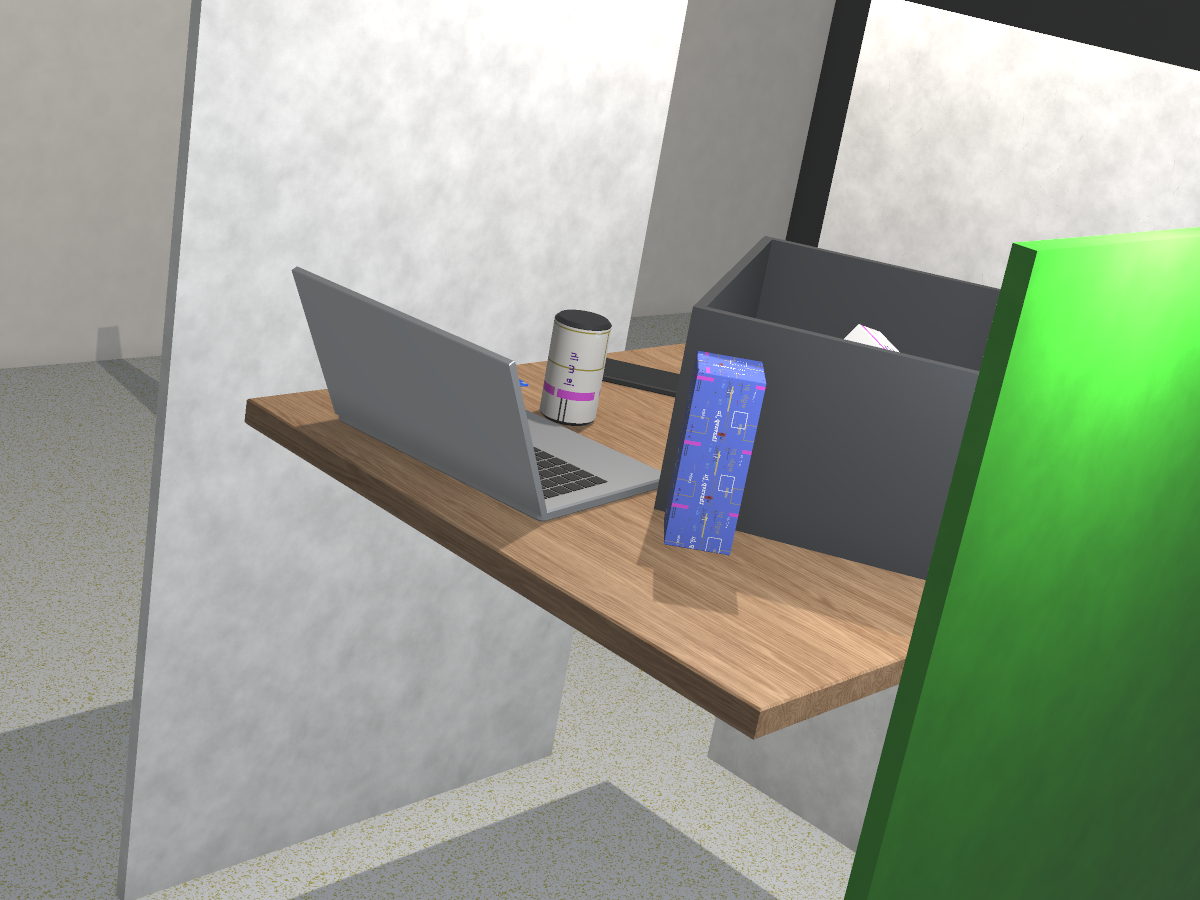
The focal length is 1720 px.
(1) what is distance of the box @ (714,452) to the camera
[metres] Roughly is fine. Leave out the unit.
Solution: 1.7
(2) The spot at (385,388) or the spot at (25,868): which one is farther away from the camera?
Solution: spot at (25,868)
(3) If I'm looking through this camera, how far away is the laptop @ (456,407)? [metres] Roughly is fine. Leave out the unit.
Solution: 1.7
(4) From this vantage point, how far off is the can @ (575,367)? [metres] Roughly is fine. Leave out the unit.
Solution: 1.9
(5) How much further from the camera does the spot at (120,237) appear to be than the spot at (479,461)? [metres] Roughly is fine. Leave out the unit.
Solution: 2.3
